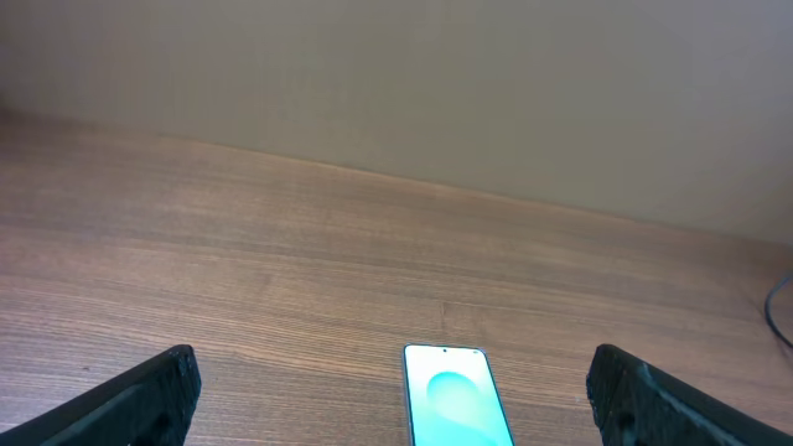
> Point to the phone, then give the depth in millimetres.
(457, 397), 295 mm
